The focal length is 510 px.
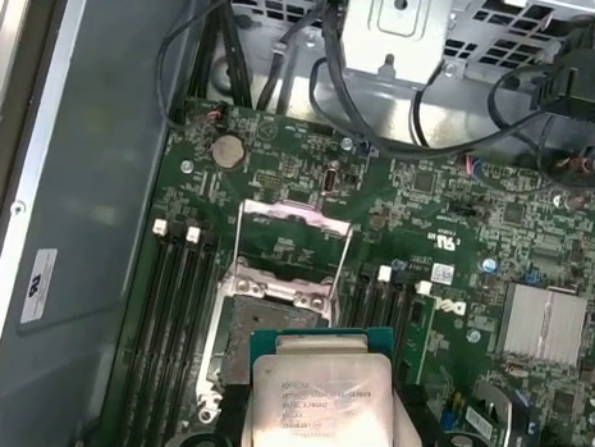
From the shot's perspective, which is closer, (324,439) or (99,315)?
(324,439)

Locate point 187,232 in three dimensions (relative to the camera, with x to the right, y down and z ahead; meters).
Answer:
(-0.066, 0.005, 0.304)

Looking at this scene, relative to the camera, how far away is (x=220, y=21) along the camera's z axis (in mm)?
327

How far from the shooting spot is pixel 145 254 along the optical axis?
1.031ft

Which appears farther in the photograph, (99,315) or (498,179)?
(498,179)

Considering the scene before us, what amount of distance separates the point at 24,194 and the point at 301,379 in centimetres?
10.9

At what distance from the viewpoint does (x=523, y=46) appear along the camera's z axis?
29.0cm

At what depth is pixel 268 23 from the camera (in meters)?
0.335

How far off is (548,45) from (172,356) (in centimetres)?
28.4

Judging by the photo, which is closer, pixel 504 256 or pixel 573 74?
pixel 573 74

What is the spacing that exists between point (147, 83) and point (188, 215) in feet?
0.277

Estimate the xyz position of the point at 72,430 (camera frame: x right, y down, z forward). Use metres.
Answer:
(-0.128, 0.118, 0.288)

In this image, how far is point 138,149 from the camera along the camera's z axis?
28.0 cm

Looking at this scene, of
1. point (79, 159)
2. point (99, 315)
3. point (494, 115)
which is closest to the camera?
point (79, 159)

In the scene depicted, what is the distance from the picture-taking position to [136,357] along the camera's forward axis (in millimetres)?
310

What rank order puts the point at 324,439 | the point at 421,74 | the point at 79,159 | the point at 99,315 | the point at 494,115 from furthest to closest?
the point at 494,115
the point at 99,315
the point at 421,74
the point at 79,159
the point at 324,439

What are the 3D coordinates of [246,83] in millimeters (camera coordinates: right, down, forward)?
(-33, -91, 329)

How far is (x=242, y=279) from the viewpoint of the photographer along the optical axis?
0.306 m

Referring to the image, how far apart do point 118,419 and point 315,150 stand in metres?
0.204

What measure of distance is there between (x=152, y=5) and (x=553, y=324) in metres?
0.285

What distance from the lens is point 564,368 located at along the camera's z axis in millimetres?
309

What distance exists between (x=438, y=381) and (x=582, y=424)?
91mm

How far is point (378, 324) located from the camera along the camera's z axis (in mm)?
305
